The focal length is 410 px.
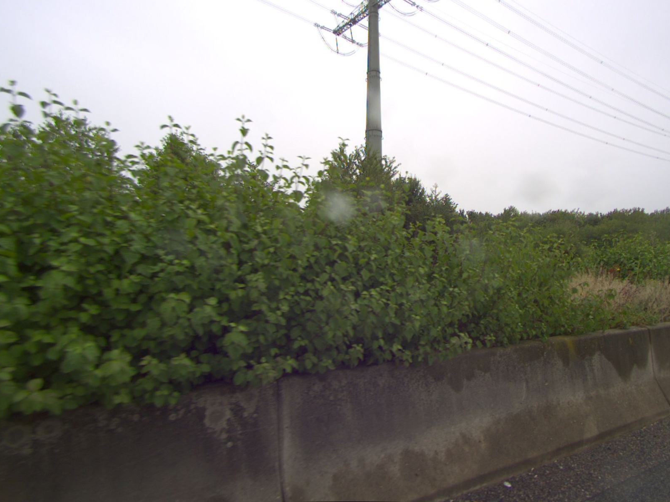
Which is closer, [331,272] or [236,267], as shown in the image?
[331,272]

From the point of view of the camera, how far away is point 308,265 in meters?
2.50

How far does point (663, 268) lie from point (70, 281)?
717 centimetres

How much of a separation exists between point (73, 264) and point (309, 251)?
1.19m

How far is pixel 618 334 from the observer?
3939mm

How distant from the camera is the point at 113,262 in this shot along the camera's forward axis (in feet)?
6.11

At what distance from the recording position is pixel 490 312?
318 cm

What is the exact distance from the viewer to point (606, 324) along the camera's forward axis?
13.5ft

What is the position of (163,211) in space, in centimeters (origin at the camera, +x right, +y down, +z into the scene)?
(-84, -19, 208)

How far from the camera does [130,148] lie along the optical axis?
2143mm

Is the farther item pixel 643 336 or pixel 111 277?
pixel 643 336

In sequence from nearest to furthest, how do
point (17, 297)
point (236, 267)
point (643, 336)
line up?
1. point (17, 297)
2. point (236, 267)
3. point (643, 336)

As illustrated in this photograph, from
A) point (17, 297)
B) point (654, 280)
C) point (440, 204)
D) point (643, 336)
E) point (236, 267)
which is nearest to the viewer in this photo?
point (17, 297)

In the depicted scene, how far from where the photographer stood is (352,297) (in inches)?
105

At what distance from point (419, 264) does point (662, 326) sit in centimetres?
328

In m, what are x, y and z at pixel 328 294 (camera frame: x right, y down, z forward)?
(-0.04, 0.25, 2.42)

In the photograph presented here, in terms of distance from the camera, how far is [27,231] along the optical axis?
6.68 ft

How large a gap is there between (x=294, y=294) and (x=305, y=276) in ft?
0.44

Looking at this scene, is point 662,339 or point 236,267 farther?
point 662,339

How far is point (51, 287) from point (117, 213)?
536mm

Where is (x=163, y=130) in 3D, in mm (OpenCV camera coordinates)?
(-983, -670, 2429)

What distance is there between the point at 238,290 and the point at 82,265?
70 cm

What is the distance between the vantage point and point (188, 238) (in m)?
1.94
